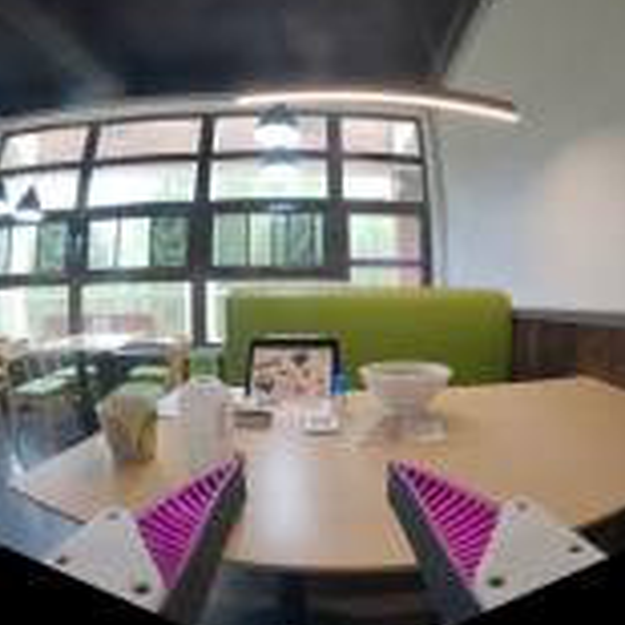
Q: For this image, determine the depth of the big light wooden table near [352, 477].
A: About 0.44 metres
Q: depth check: the surface at [497, 292] vs the surface at [195, 223], which is farther
A: The surface at [195, 223]
Q: What is the distance between the camera and the surface at [413, 58]?
A: About 2.46 metres
